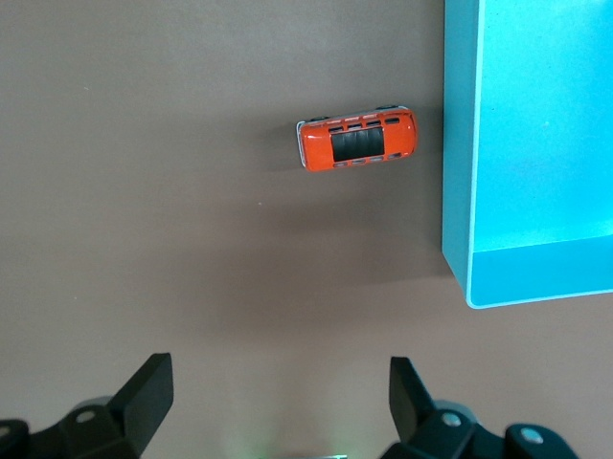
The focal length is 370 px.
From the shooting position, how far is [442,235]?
44.5 cm

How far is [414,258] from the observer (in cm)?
47.1

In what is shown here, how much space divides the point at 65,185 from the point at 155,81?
0.165 m

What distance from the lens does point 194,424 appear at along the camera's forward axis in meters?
0.584

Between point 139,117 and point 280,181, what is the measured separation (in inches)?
6.51

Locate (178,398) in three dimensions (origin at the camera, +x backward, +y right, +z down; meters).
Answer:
(-0.560, -0.198, 0.255)

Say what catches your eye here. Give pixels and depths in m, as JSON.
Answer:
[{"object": "bus", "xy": [357, 141], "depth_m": 0.355}, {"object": "box wall", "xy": [458, 144], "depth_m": 0.358}]

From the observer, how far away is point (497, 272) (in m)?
0.427

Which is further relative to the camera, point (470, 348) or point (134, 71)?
point (470, 348)

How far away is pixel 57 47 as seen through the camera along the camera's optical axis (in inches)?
14.41

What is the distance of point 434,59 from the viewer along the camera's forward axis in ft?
1.241

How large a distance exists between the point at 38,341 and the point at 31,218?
0.191 m

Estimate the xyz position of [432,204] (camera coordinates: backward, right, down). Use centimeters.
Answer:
(-44.1, 14.7, -3.2)

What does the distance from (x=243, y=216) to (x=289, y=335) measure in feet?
0.607

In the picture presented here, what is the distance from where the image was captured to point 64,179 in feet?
1.377

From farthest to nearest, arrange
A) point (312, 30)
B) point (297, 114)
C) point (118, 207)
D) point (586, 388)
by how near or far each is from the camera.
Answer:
point (586, 388) > point (118, 207) > point (297, 114) > point (312, 30)

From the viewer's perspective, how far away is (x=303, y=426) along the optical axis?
1.941ft

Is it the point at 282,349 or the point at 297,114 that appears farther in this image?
the point at 282,349
